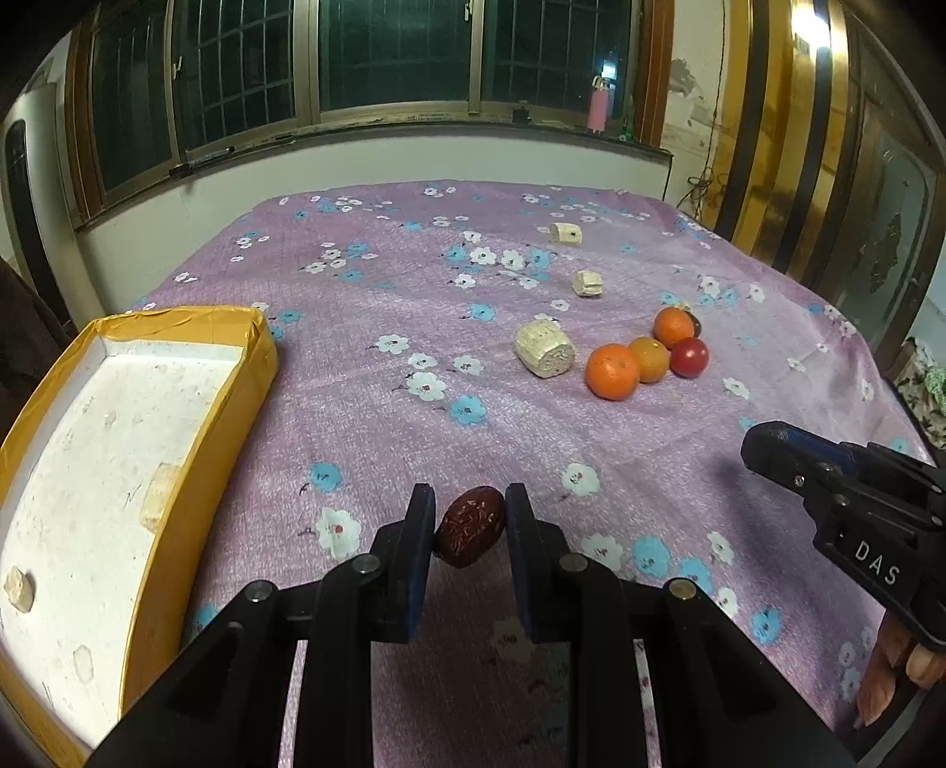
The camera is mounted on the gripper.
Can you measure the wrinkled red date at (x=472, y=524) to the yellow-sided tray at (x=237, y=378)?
14.0 cm

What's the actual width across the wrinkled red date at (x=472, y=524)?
1.8 cm

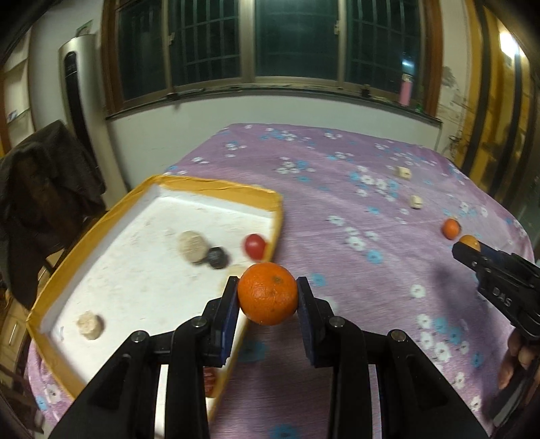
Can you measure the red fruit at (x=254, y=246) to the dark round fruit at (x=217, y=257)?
4.1 cm

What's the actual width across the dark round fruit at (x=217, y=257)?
2.5 cm

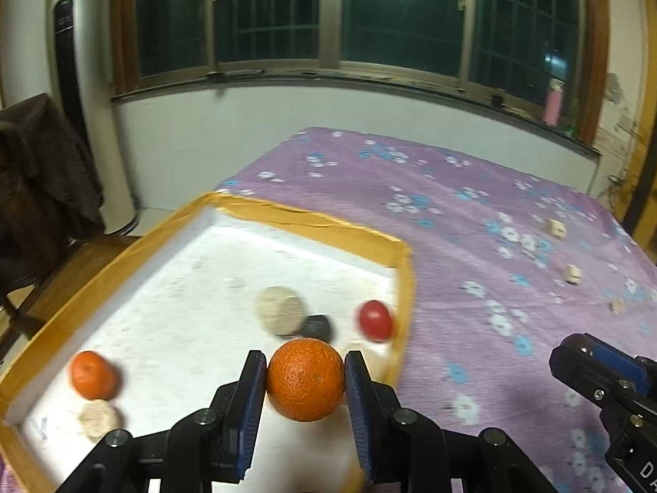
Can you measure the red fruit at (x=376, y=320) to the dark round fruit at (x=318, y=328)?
4.1 cm

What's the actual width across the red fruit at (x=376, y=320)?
2.6 cm

